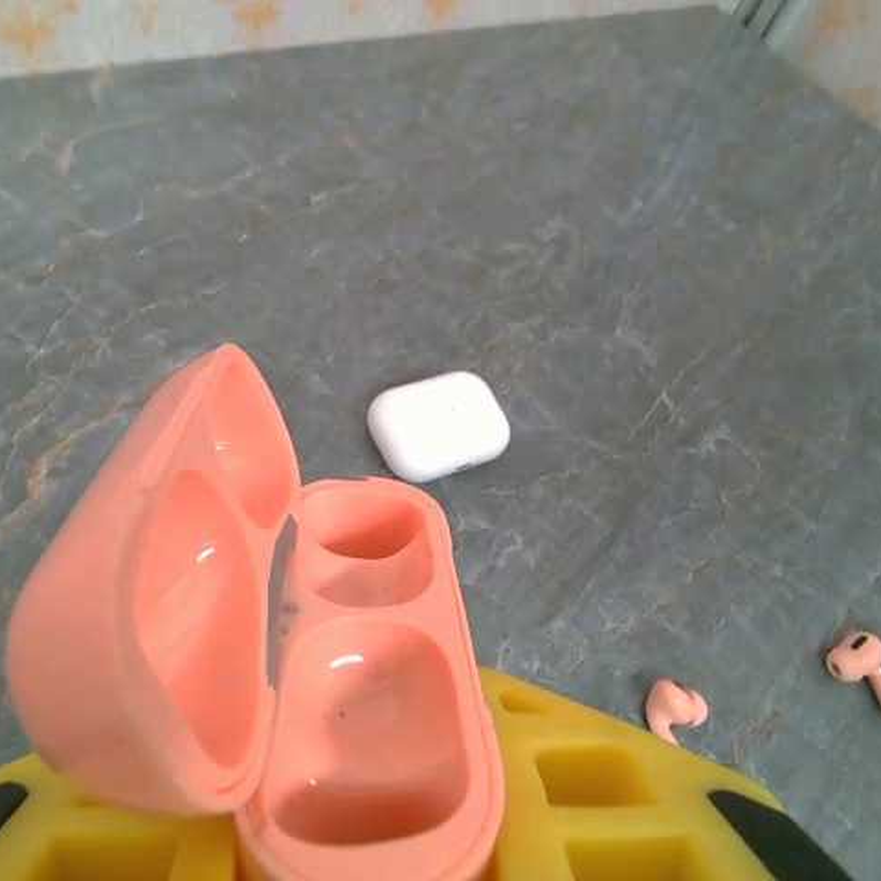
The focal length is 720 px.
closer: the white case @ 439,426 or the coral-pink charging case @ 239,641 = coral-pink charging case
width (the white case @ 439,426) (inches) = 2.2
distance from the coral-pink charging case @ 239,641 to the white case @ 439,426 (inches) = 9.7
